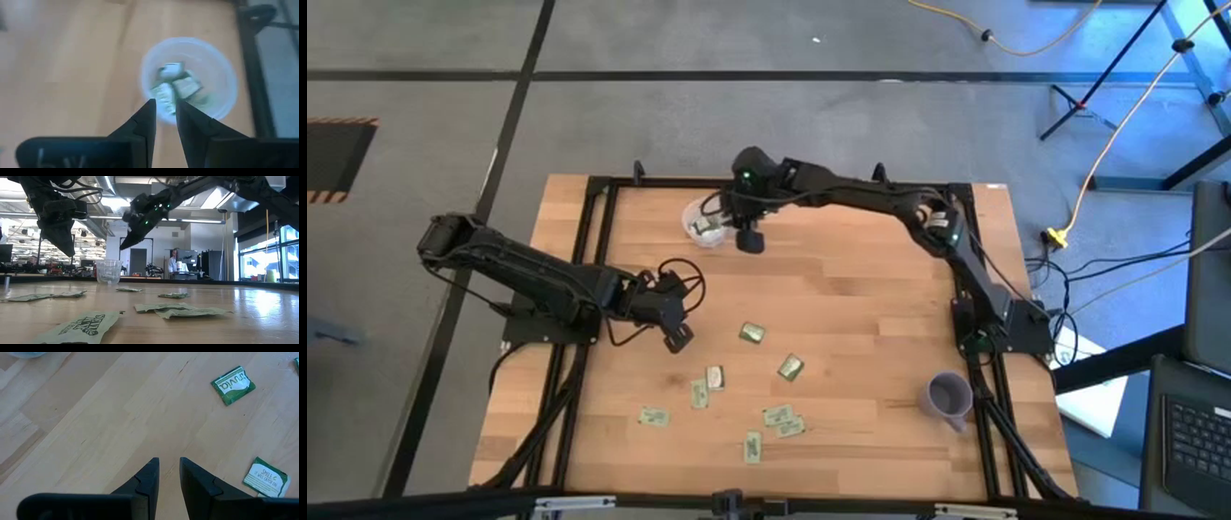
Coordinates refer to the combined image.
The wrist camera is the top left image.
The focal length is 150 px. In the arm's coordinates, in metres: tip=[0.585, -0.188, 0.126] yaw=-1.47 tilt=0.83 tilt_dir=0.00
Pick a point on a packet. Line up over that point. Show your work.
Packet: at (164, 97)
Where the gripper would land: (146, 134)
Gap right in the image ≈ 0.013 m
Gap up in the image ≈ 0.030 m
Image right, in the arm's axes = (cos(yaw), sin(yaw)) = (cos(-1.47), sin(-1.47)) = (0.101, -0.995)
Image up, in the arm's axes = (-sin(yaw), cos(yaw)) = (0.995, 0.101)
Move = gap right × image right + gap up × image up = 0.013 × (0.101, -0.995) + 0.030 × (0.995, 0.101) = (0.031, -0.010) m
Goal = tip + move = (0.585, -0.188) + (0.031, -0.010) = (0.616, -0.198) m
Distance to move = √(0.031² + (-0.010)²) = 0.033 m
Lined up already (within 0.02 m)? 0.033 ≥ 0.02, so no
